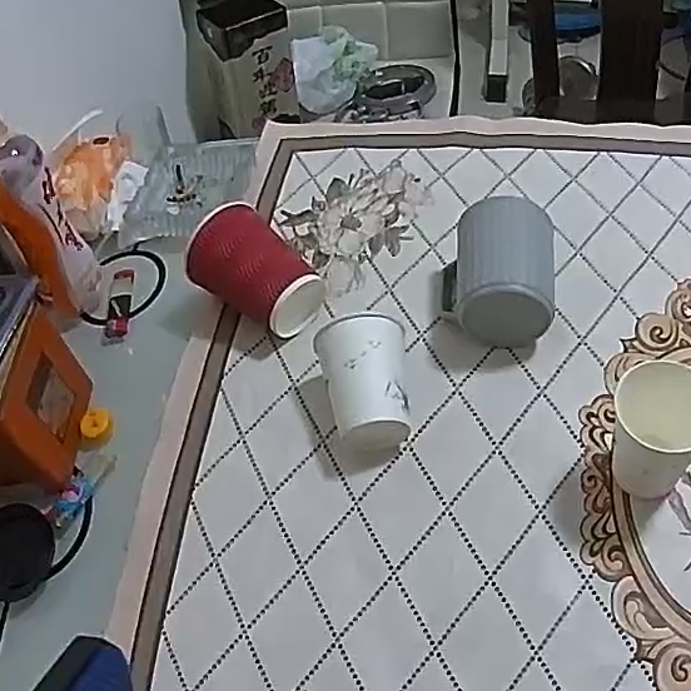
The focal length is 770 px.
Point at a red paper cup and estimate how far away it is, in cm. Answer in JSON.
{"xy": [238, 259], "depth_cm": 62.6}
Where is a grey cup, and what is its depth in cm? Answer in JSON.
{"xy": [502, 277], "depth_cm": 58.7}
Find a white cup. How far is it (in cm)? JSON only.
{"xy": [670, 418], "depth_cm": 49.9}
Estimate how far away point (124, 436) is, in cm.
62.5
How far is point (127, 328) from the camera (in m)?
0.69
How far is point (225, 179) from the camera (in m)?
0.77
